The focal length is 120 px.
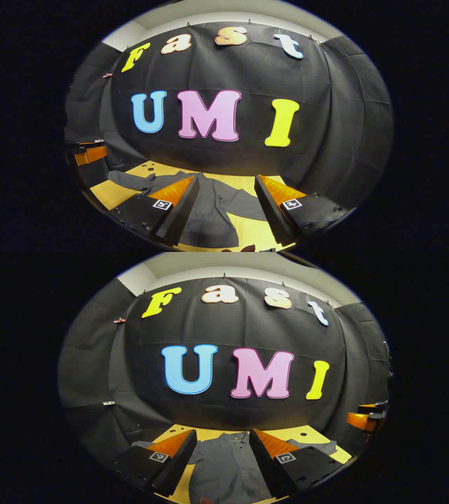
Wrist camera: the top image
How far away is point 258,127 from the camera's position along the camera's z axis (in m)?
0.615

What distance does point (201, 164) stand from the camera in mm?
737

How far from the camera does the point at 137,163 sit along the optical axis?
0.780 metres

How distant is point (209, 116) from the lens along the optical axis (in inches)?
24.41

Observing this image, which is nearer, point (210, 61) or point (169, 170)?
point (210, 61)

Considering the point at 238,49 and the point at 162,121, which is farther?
the point at 162,121

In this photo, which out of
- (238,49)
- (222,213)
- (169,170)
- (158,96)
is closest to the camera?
(222,213)

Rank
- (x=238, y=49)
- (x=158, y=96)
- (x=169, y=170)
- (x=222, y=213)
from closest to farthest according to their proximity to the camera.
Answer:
(x=222, y=213)
(x=238, y=49)
(x=158, y=96)
(x=169, y=170)

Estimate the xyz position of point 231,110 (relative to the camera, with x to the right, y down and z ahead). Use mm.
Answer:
(32, -115, 597)

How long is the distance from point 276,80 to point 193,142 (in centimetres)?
65.6

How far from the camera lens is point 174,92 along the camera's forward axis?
1.961ft

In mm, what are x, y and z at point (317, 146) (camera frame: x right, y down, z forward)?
(652, 144, 582)

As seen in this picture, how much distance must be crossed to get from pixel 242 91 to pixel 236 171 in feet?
1.907

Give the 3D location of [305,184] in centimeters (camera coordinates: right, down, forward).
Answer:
(59.6, 46.3, 57.6)

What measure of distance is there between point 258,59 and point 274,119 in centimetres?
40.9

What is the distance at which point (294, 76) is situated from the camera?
50.8 centimetres

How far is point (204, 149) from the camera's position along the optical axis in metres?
0.692

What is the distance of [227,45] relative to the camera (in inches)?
19.82

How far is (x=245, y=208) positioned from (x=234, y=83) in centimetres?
71.4

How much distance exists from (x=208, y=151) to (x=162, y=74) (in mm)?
655

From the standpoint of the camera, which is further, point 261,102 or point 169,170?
point 169,170

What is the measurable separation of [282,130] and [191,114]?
54.4cm

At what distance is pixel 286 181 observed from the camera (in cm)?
67.8
